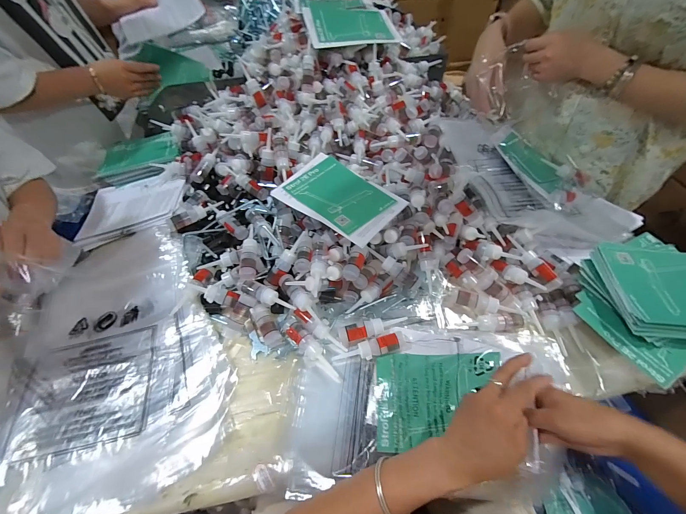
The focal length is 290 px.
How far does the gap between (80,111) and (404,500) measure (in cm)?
101.8

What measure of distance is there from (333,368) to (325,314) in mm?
89

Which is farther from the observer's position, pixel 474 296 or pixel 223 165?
pixel 223 165

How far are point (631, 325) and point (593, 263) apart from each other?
100mm

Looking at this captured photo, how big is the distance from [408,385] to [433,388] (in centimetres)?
3.3

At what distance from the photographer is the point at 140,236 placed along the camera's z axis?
1.854 ft

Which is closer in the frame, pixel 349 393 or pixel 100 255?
pixel 349 393

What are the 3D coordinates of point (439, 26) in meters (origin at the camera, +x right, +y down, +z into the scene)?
(0.475, -1.136, 1.434)

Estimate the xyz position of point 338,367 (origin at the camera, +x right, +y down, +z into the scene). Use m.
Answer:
(-0.006, 0.165, 0.435)

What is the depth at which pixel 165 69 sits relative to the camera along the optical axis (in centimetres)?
72.4

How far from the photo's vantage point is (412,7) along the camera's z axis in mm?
1361

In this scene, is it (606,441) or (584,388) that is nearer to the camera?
(606,441)

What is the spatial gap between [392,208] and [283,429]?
376 mm

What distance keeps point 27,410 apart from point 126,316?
0.16 metres

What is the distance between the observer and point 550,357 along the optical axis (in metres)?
0.42

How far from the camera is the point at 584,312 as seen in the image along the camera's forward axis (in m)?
0.42

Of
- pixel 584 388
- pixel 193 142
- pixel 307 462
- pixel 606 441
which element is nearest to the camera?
pixel 606 441

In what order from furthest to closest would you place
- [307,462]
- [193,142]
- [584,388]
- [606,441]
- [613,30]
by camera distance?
[193,142] > [613,30] > [584,388] > [307,462] > [606,441]

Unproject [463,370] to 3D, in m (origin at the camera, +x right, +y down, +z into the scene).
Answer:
(0.168, 0.158, 0.406)

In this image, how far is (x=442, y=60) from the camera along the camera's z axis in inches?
30.32

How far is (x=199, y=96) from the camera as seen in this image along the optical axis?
725 millimetres

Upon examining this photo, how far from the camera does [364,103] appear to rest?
64.8 cm

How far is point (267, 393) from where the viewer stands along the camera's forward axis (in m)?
0.41
